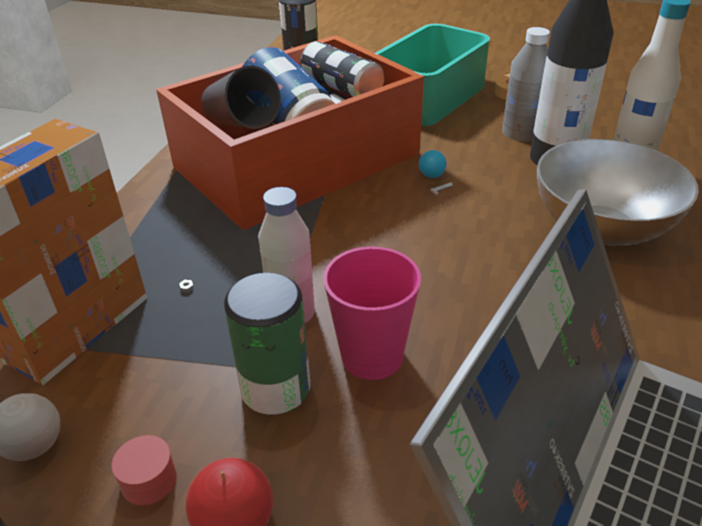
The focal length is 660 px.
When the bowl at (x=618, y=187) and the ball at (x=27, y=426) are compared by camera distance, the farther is the bowl.
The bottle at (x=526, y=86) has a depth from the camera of 942 mm.
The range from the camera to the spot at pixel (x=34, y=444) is 551 mm.
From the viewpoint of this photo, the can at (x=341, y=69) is 898 mm away.
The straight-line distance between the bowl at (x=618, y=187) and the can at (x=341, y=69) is 398 mm.
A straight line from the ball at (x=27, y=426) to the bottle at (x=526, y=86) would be 758 mm long.
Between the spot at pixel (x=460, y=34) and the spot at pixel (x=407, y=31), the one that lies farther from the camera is the spot at pixel (x=407, y=31).
